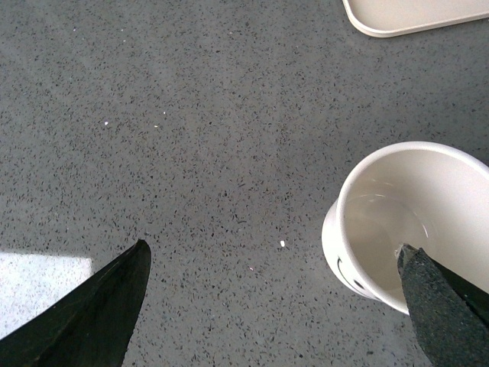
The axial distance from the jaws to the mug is 129 mm.
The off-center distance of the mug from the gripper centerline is 104 mm to the right.
